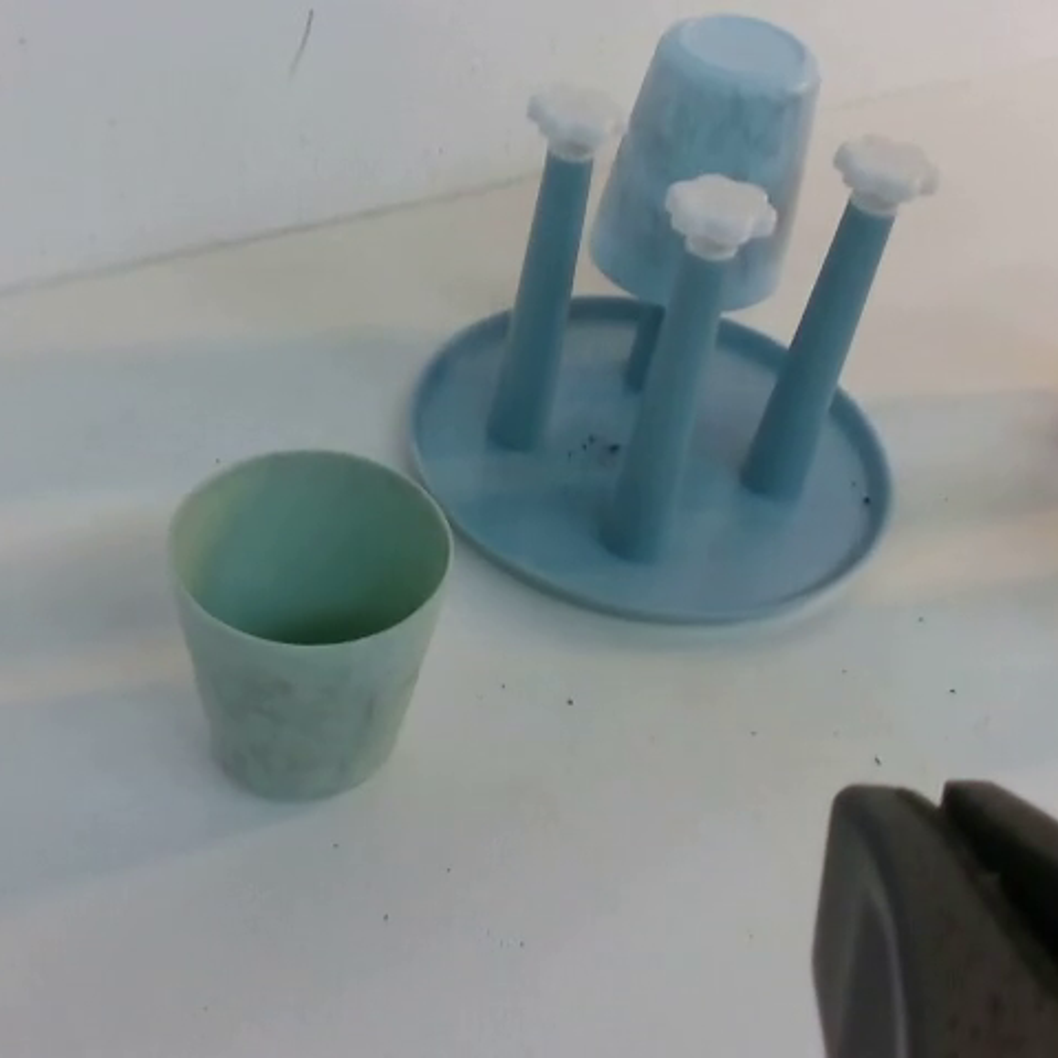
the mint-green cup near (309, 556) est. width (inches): 2.7
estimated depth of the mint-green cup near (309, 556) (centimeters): 41.5
